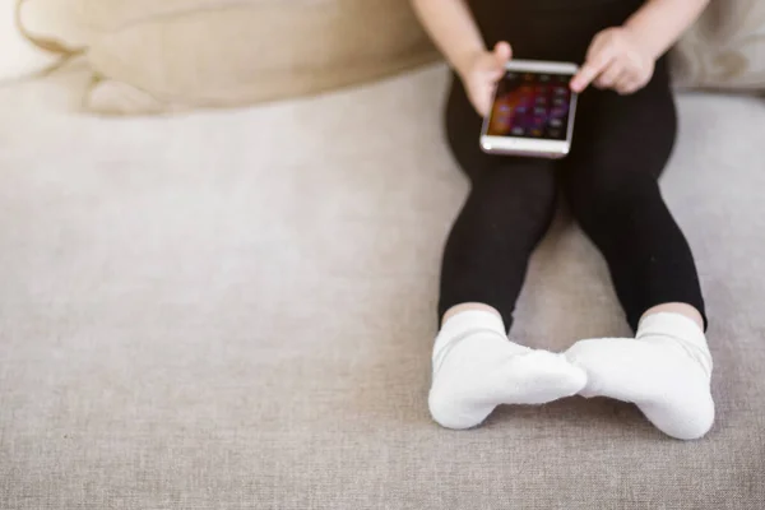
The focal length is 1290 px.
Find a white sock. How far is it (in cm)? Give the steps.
Position in the image: (491, 371)
Endpoints: (434, 369), (585, 376)
Apparent span = √((585 - 434)² + (376 - 369)²) = 151 px
Real span ≈ 12.5 cm
Distance from the camera = focal length × real span / apparent span = 1290 × 12.5 / 151 = 106.8 cm
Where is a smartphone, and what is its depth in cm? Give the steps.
Position in the image: (532, 111)
Endpoints: (508, 153), (560, 63)
Apparent span = √((560 - 508)² + (153 - 63)²) = 104 px
Real span ≈ 10.1 cm
Distance from the camera = focal length × real span / apparent span = 1290 × 10.1 / 104 = 125.3 cm
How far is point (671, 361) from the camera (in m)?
1.06
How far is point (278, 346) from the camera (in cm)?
116.3
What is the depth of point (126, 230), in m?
1.28
